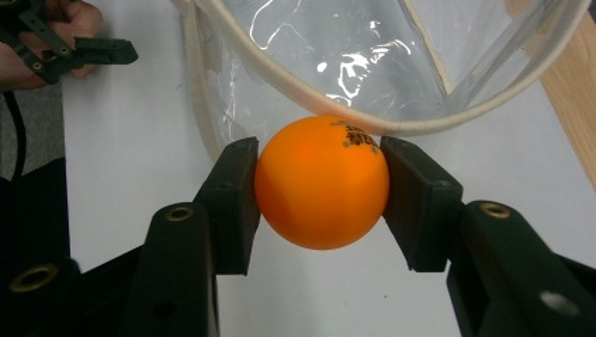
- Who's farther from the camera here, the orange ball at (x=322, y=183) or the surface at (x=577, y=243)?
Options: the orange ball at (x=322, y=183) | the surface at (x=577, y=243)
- the surface at (x=577, y=243)
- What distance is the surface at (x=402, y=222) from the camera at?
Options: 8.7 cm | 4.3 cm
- 8.7 cm
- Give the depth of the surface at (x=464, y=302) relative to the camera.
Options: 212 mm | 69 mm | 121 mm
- 69 mm
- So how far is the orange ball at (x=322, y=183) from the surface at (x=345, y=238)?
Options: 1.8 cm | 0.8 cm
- 1.8 cm
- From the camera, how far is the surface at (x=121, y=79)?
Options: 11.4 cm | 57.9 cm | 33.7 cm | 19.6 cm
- 33.7 cm
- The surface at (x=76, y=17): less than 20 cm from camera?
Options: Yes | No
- No
